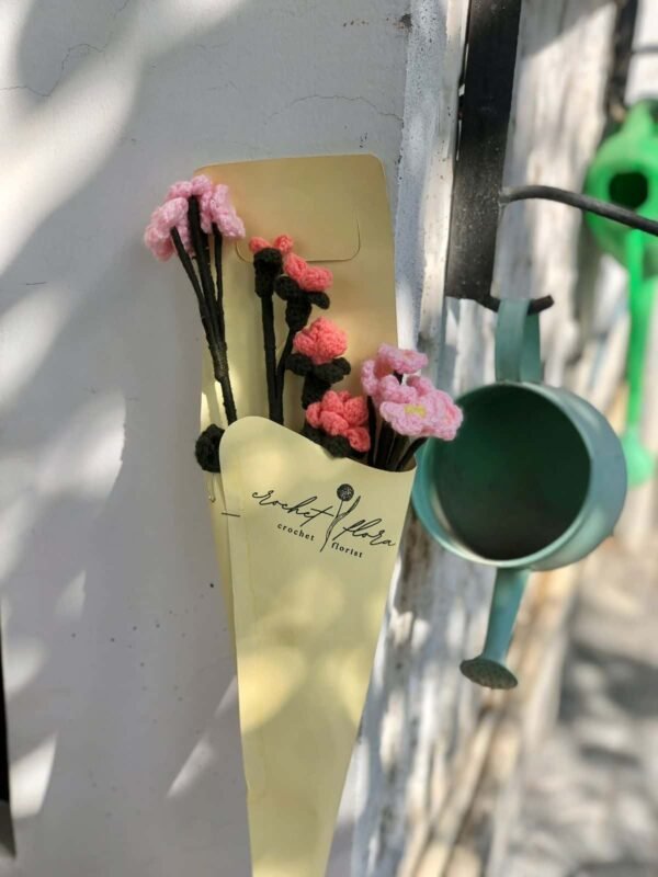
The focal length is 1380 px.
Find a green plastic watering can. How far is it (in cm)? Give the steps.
Location: (521, 483)
Endpoints: (495, 687), (537, 316)
Size in pixels = √((537 − 495)² + (687 − 316)²) = 373 px
True size ≈ 28.1 cm
Distance from the camera = focal length × true size ÷ size in pixels = 1380 × 28.1 ÷ 373 = 104.0 cm
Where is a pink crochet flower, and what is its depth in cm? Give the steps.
Location: (179, 215)
Endpoints: (144, 236), (229, 198)
Size in pixels = √((229 − 144)² + (236 − 198)²) = 93 px
True size ≈ 5.7 cm
Distance from the camera = focal length × true size ÷ size in pixels = 1380 × 5.7 ÷ 93 = 84.6 cm
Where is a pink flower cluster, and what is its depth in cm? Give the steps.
Location: (409, 396)
Endpoints: (367, 360), (452, 439)
Size in pixels = √((452 − 367)² + (439 − 360)²) = 116 px
True size ≈ 7.0 cm
Distance from the camera = focal length × true size ÷ size in pixels = 1380 × 7.0 ÷ 116 = 83.3 cm
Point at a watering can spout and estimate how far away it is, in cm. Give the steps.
Location: (498, 633)
Endpoints: (486, 687), (514, 569)
Size in pixels = √((514 − 486)² + (687 − 569)²) = 121 px
True size ≈ 8.9 cm
Distance from the camera = focal length × true size ÷ size in pixels = 1380 × 8.9 ÷ 121 = 101.5 cm
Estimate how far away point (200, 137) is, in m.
0.888
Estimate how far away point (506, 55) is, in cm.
94.4
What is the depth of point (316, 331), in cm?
85.1
